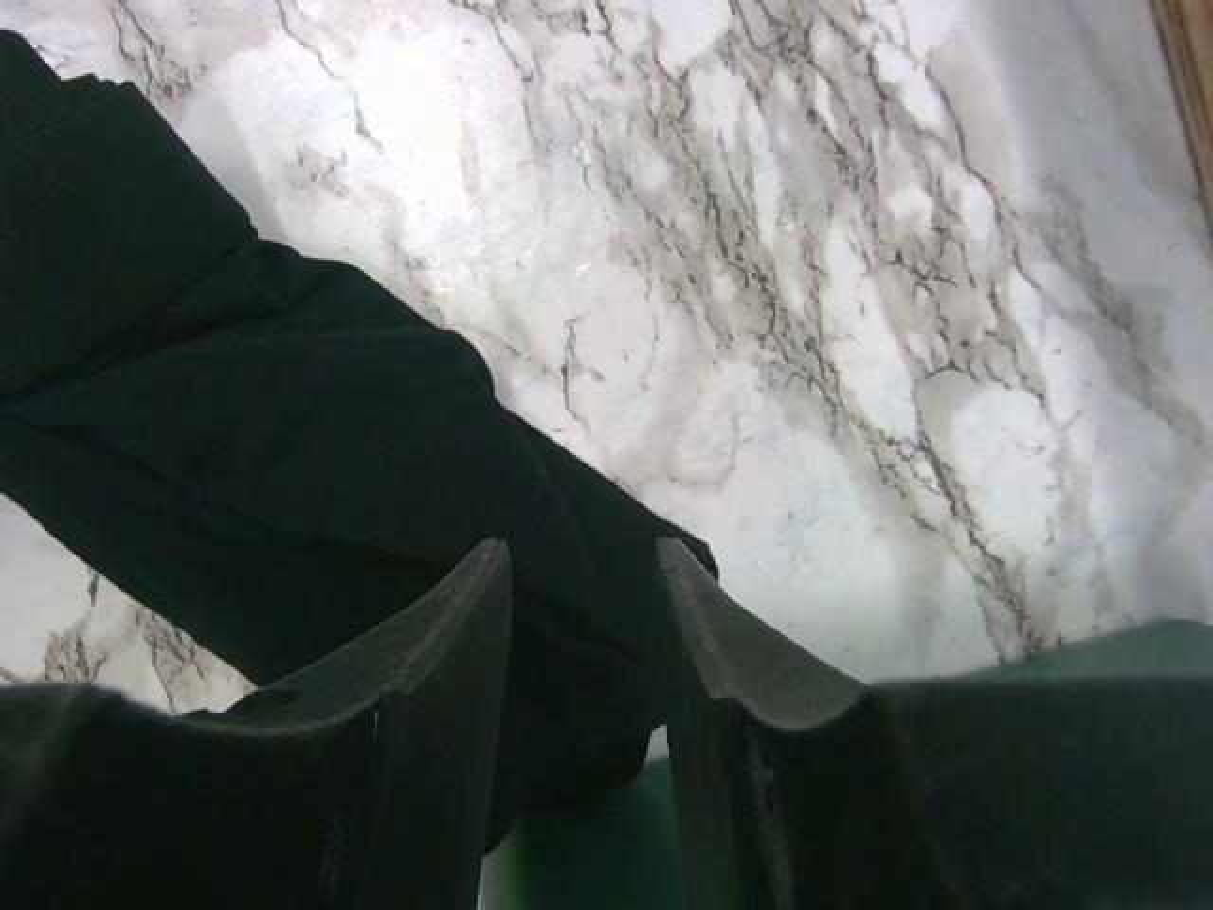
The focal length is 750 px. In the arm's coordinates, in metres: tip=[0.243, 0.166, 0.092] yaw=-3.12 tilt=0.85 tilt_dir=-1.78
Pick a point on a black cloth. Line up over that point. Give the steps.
Black cloth: pixel (251, 436)
Spot straight below the gripper: (543, 526)
Error right in the image ≈ -0.069 m
Error up in the image ≈ 0.025 m
Image right, in the arm's axes = (cos(yaw), sin(yaw)) = (cos(-3.12), sin(-3.12)) = (-1.000, -0.022)
Image up, in the arm's axes = (-sin(yaw), cos(yaw)) = (0.022, -1.000)
Move = error right * image right + error up * image up = -0.069 * (-1.000, -0.022) + 0.025 * (0.022, -1.000) = (0.070, -0.023) m
New position = tip + move = (0.243, 0.166) + (0.070, -0.023) = (0.313, 0.143) m
Distance to move = sqrt(0.070^2 + (-0.023)^2) = 0.074 m
Lined up before moving (within 0.02 m)? 0.074 >= 0.02, so no
